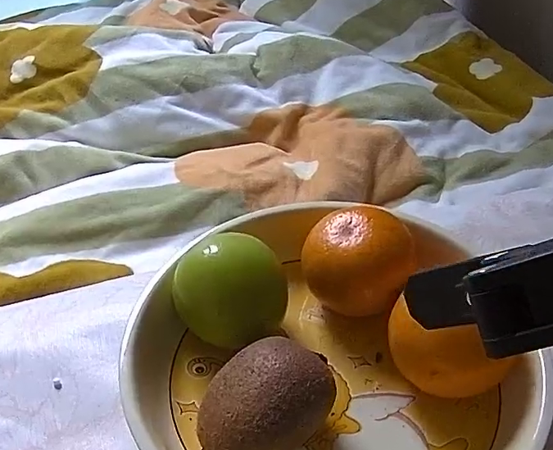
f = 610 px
Which is farther from the spot the photo was taken from, the spot at 286,422 or the spot at 520,64?

spot at 520,64

What's the as-the-crow-flies distance from the spot at 286,422 to the spot at 245,63 in m? A rough figure will do. Digits only.

0.69

Taking depth into account, what's the distance between the spot at 350,4 and the spot at 147,71 in m? A rough figure will do. Digits only.

0.42

